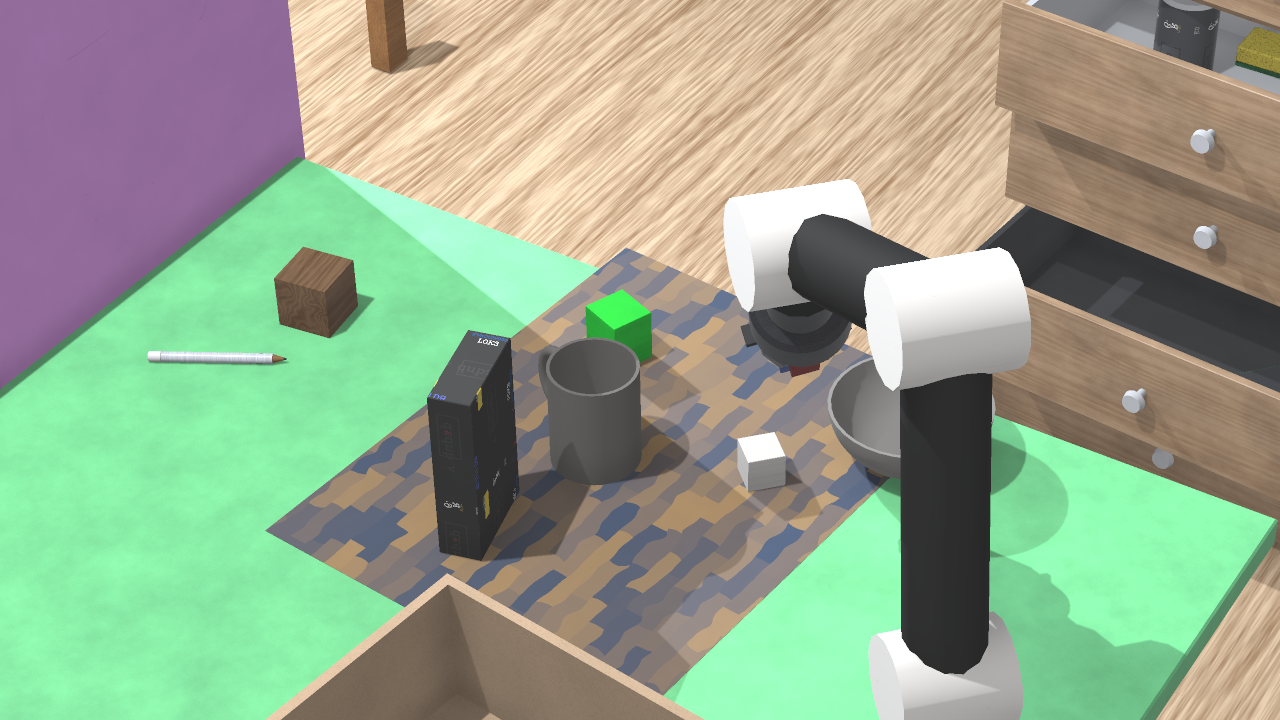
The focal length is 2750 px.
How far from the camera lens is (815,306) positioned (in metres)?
1.94

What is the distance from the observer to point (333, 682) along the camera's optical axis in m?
2.02

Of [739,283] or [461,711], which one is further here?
[461,711]

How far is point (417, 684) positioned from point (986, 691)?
1.541 feet

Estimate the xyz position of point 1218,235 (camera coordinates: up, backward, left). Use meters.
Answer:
(0.147, -3.246, -0.683)

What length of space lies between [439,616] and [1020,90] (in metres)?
1.42

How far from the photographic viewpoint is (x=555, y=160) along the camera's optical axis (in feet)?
13.42

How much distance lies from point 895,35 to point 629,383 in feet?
7.05

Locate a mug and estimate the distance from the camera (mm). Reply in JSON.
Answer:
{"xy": [592, 409], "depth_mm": 2302}

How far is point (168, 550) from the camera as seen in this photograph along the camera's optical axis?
2300 mm

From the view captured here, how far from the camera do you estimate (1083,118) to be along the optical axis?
127.05 inches

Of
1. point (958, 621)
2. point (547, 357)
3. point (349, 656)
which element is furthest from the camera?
point (547, 357)

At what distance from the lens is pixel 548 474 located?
2.37 meters

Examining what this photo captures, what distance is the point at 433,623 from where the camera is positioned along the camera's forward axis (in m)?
2.09

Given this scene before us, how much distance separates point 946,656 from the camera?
186.2 cm

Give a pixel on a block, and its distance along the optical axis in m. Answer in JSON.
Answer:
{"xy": [621, 322], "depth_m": 2.449}

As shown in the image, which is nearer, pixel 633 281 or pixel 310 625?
pixel 310 625

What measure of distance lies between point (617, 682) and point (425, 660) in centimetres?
17.8

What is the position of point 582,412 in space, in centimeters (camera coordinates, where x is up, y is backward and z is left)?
(-4.4, -230.6, 4.8)
